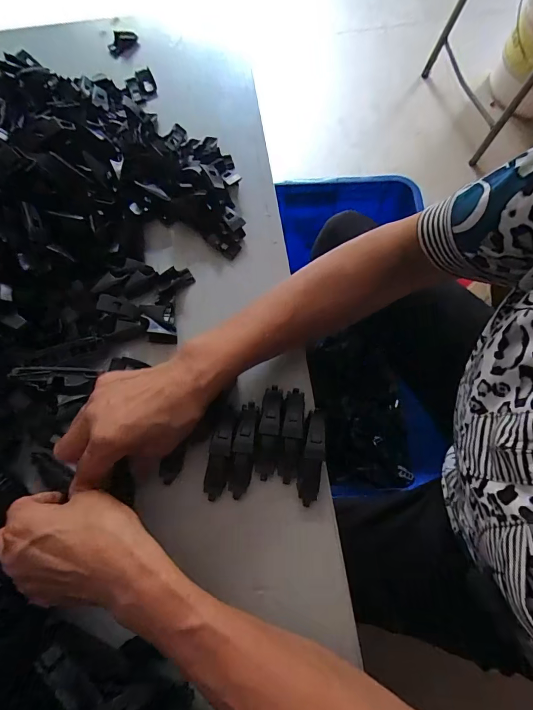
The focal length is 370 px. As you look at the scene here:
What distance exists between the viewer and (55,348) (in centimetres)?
35.2

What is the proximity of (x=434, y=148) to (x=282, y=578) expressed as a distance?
1451 mm

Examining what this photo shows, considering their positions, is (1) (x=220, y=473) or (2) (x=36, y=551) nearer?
(2) (x=36, y=551)

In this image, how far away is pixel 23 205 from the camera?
350mm

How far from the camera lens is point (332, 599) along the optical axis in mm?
295

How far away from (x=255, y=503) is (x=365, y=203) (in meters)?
0.663

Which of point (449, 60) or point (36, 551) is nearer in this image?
point (36, 551)

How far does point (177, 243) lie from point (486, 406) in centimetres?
32.5

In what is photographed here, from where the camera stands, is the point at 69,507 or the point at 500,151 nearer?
the point at 69,507

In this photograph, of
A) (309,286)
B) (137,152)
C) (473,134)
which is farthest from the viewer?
(473,134)

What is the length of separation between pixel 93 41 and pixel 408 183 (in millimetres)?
566

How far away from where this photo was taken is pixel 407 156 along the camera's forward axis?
1.306m

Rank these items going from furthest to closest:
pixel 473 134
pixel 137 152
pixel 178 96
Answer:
pixel 473 134, pixel 178 96, pixel 137 152

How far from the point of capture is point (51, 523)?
245mm

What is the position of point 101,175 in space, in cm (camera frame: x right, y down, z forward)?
(-17.1, -18.6, 38.9)

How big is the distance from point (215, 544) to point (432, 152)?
1.458 metres

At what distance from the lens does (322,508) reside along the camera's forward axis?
319mm

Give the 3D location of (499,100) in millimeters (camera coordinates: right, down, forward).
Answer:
(735, -803, 1184)

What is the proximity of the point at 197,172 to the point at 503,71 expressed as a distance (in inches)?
49.28

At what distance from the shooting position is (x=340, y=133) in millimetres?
1301

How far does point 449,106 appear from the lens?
3.944 feet

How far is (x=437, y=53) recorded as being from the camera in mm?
1194

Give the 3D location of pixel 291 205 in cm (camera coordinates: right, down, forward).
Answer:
(5.0, -30.8, 76.9)
